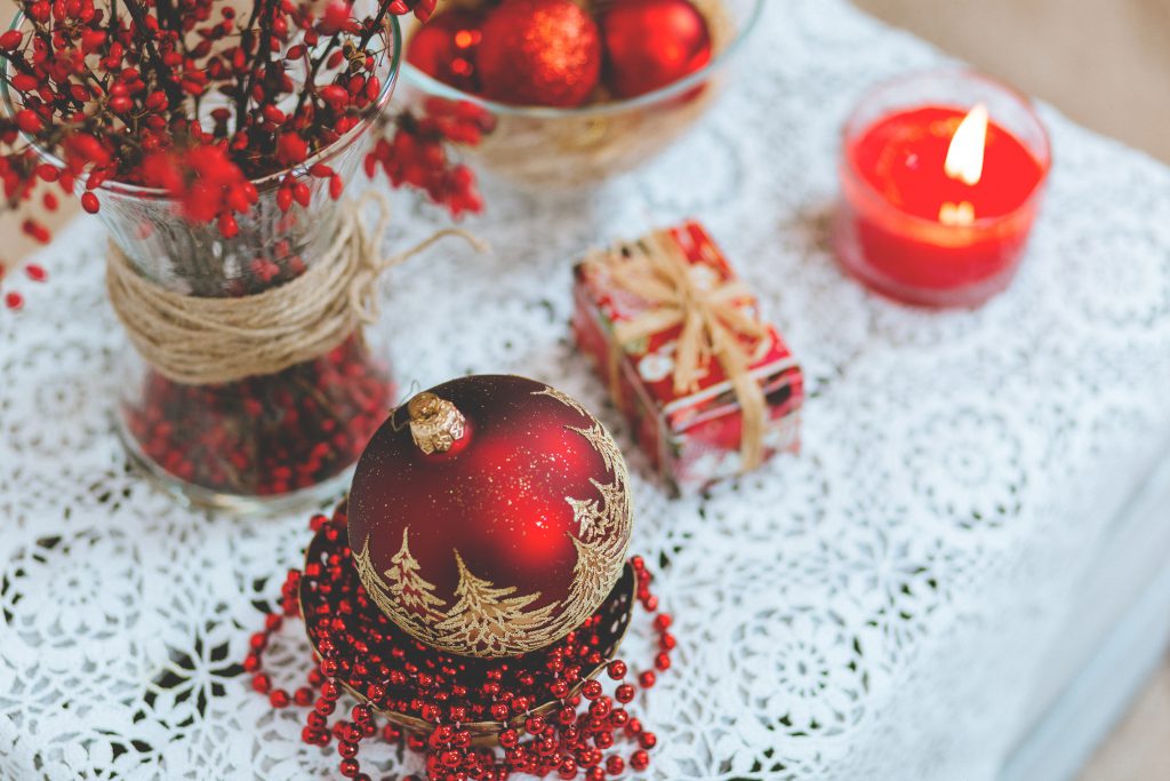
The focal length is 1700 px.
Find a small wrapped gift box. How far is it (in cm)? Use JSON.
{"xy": [688, 356], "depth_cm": 53.0}
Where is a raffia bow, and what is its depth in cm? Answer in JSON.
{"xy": [698, 327], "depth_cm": 53.6}
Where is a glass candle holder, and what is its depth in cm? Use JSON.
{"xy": [934, 199], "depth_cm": 57.6}
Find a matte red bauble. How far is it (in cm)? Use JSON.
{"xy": [489, 517], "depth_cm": 44.9}
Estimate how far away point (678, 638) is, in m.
0.52
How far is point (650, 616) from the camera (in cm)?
52.1
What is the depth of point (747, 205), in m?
0.62
